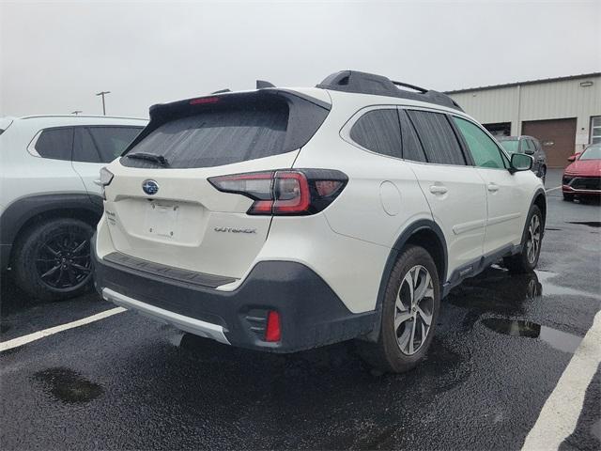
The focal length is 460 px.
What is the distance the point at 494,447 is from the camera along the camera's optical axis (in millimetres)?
2203

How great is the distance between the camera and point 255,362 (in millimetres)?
3100

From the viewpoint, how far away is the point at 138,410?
8.39 ft

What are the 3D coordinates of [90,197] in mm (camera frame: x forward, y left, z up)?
(4430, 2010, 265)

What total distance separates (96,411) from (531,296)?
12.8ft

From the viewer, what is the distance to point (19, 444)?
7.43 feet

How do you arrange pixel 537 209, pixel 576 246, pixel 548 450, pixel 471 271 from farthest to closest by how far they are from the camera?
1. pixel 576 246
2. pixel 537 209
3. pixel 471 271
4. pixel 548 450

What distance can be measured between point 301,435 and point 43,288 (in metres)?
3.09

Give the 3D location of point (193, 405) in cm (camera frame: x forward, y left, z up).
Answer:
(260, 60, -101)

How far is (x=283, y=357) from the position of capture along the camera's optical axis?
316cm

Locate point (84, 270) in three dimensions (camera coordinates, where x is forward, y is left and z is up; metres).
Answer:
(4.46, 2.08, -0.43)

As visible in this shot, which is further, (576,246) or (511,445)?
(576,246)

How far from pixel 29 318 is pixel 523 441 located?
3.83m

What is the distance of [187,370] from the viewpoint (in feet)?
9.86

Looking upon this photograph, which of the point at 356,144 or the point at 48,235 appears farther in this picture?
the point at 48,235

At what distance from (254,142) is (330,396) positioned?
4.91 ft

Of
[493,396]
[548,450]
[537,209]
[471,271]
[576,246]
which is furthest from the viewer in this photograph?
[576,246]

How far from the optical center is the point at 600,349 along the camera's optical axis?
327 centimetres

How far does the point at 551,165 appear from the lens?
27.8 metres

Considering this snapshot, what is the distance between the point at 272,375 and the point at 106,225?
1.49 metres

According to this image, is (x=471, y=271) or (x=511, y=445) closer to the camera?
(x=511, y=445)

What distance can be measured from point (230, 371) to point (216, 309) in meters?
0.90

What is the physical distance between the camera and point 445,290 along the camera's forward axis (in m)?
3.37
